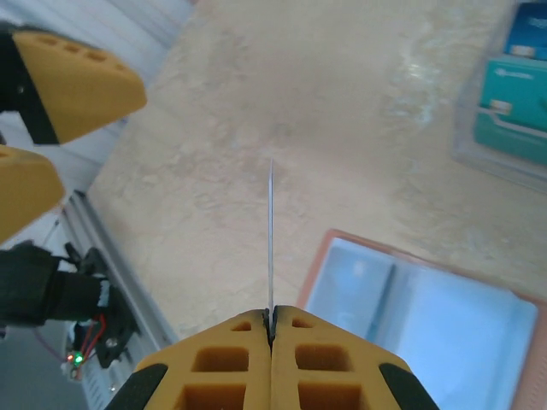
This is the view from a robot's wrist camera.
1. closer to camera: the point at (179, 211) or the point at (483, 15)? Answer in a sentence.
Of the point at (179, 211) and the point at (483, 15), nearest the camera position is the point at (483, 15).
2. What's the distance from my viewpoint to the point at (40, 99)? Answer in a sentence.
The z-distance from the camera to the point at (40, 99) is 7 inches.
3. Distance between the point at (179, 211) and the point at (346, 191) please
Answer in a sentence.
Measured point to point, the point at (179, 211) and the point at (346, 191) are 9 inches apart.
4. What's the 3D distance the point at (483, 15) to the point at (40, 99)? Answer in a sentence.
The actual distance between the point at (483, 15) and the point at (40, 99) is close to 13 inches.
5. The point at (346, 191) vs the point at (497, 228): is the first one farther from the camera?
Yep
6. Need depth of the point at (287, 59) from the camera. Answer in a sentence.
The point at (287, 59) has a depth from the camera of 16 inches.
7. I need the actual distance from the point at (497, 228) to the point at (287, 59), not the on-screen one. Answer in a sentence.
Going straight from the point at (497, 228) to the point at (287, 59) covers 12 inches.
